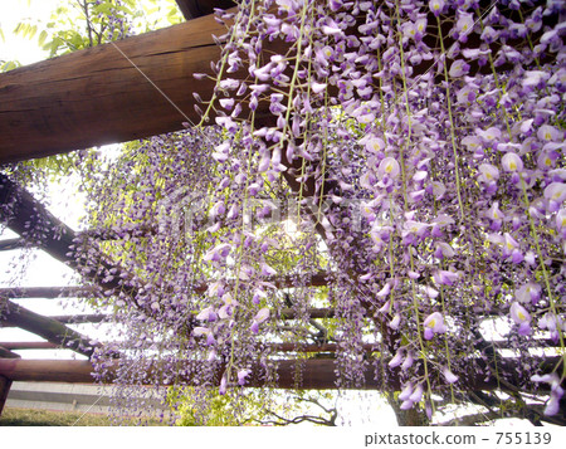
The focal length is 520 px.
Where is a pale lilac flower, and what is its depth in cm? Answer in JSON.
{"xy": [554, 391], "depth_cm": 31.5}
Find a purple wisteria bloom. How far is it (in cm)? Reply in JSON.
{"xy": [521, 318], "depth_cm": 34.5}
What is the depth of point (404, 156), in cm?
40.4
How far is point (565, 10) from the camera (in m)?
0.40
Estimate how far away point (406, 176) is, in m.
0.40
